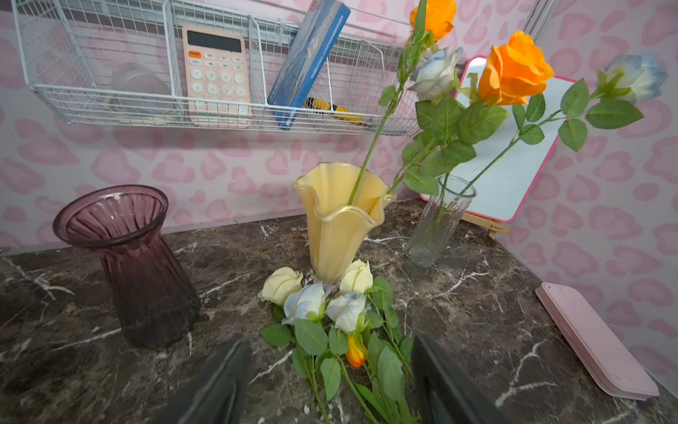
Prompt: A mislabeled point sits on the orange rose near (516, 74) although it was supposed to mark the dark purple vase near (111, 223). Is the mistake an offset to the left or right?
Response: Right

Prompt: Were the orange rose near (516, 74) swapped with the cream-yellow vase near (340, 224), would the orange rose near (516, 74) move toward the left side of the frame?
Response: Yes

